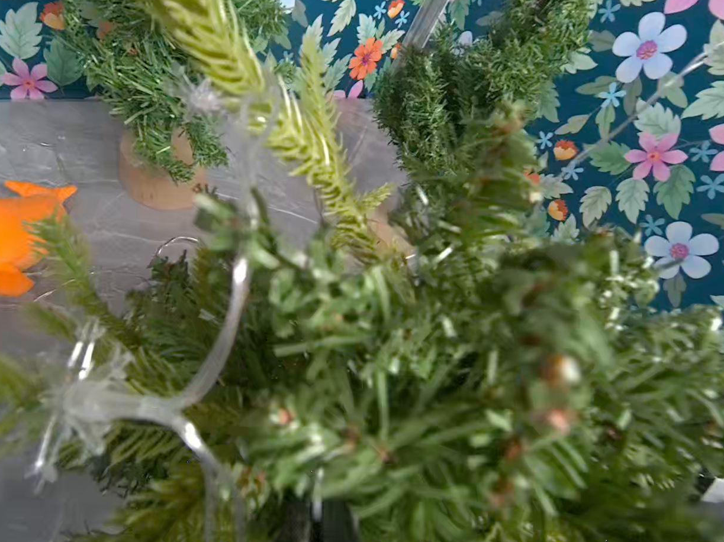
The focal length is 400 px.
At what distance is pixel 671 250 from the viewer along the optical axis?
0.699 m

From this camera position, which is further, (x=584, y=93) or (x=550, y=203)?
(x=550, y=203)

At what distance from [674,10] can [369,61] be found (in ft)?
1.664

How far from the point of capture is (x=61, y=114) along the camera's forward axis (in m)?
0.506

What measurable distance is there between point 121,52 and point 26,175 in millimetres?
217

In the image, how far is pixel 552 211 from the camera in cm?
81.3

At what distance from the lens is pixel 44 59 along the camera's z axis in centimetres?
48.8

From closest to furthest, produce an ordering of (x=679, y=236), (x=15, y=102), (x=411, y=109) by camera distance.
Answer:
(x=411, y=109) → (x=15, y=102) → (x=679, y=236)

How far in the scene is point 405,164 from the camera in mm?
457

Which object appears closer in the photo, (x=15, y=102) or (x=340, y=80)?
(x=15, y=102)

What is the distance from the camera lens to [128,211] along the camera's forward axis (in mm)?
467

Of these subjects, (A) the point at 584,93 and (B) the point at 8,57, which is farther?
(A) the point at 584,93

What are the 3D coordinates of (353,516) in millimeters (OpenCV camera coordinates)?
(-2, 47, 80)

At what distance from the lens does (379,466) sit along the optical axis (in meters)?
0.095

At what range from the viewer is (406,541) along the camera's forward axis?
94 millimetres

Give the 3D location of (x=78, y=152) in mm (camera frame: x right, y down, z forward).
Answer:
(-369, -145, 483)

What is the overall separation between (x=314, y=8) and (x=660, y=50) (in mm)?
545

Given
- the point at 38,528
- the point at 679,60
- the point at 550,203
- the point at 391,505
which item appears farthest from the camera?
the point at 550,203

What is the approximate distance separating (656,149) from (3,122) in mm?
934

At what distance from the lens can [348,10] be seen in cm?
74.3

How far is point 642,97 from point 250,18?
2.067ft

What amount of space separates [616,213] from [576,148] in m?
0.127

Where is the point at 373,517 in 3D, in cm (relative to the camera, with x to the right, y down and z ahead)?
(0.2, 4.5, 7.8)
